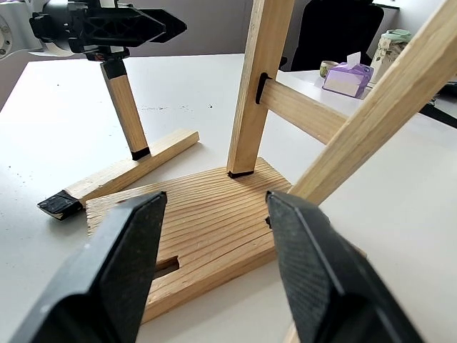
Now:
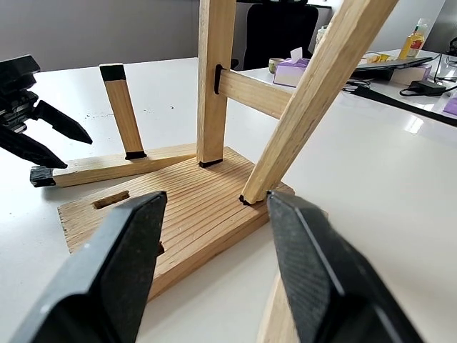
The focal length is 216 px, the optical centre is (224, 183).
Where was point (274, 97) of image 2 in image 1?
[323, 118]
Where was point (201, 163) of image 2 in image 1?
[230, 173]
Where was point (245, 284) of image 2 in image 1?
[259, 317]
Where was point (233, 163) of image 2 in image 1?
[265, 178]
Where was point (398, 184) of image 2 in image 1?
[454, 227]
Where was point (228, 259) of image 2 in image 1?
[244, 284]
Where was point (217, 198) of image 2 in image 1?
[242, 215]
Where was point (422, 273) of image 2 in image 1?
out of view
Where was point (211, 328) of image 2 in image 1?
out of view
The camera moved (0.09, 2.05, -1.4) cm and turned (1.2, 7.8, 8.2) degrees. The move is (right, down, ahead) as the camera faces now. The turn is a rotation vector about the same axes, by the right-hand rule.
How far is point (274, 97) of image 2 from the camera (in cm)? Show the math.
Same point in image 1: (323, 118)
Lens distortion: small
With the camera's turn undone = (323, 118) rotated by (-1.2, -7.8, -8.2) degrees = (280, 115)
Shift in y = 115 - 97 = 18 px
Pixels from centre = 115 - 183 = -68 px
Depth = (focal length * move down - pixels from centre * move ahead) / shift = (216 * 2.05 - (-68) * (-1.4)) / 18 = (442.8 - 95.2) / 18 = 347.6 / 18 = 19.3 cm
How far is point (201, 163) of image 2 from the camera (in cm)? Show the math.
Same point in image 1: (230, 173)
Lens distortion: small
With the camera's turn undone = (230, 173) rotated by (-1.2, -7.8, -8.2) degrees = (199, 179)
Shift in y = 179 - 163 = 16 px
Pixels from centre = 179 - 183 = -4 px
Depth = (focal length * move down - pixels from centre * move ahead) / shift = (216 * 2.05 - (-4) * (-1.4)) / 16 = (442.8 - 5.6) / 16 = 437.2 / 16 = 27.3 cm
